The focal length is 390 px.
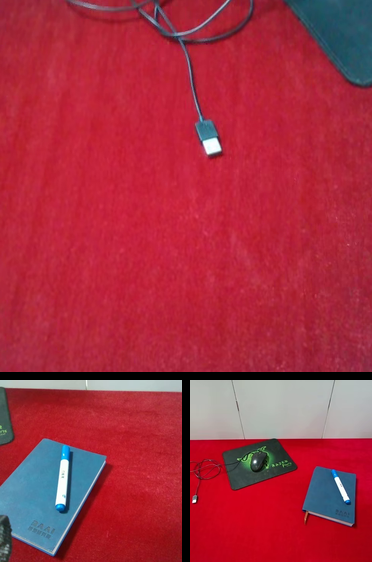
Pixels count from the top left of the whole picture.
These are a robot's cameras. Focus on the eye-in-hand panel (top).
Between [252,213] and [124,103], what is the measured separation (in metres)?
0.16

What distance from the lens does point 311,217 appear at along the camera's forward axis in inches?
12.92

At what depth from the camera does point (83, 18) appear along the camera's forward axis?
0.42 m

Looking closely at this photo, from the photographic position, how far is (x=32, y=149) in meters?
0.36

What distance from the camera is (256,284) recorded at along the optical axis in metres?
0.31

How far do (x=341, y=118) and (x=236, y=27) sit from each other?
0.450 feet

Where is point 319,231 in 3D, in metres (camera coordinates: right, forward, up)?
(0.105, 0.324, -0.036)

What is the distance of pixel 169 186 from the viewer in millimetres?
344

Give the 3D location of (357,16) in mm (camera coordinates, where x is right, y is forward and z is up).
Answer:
(164, 385, 163)

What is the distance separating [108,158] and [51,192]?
2.35 inches

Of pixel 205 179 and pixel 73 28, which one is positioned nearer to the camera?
pixel 205 179

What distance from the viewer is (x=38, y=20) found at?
1.389 feet

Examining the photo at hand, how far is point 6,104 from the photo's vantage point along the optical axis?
385 mm

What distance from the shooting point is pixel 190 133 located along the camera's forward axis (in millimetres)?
363

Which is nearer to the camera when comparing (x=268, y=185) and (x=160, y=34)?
(x=268, y=185)

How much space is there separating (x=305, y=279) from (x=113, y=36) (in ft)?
0.98
